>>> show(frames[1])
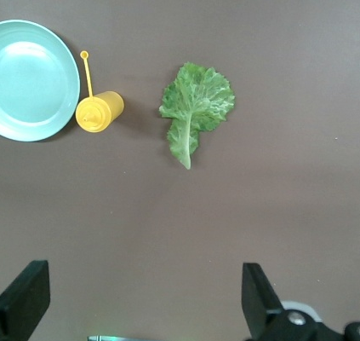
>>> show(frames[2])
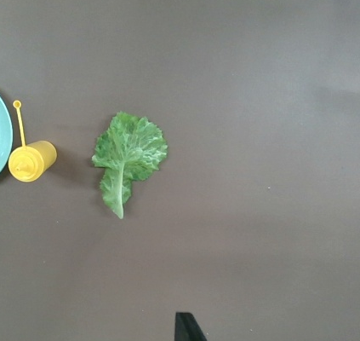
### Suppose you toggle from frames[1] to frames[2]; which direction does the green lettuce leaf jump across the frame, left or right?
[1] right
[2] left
[2] left

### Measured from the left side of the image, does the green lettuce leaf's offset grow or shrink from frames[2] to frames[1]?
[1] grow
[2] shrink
[1] grow

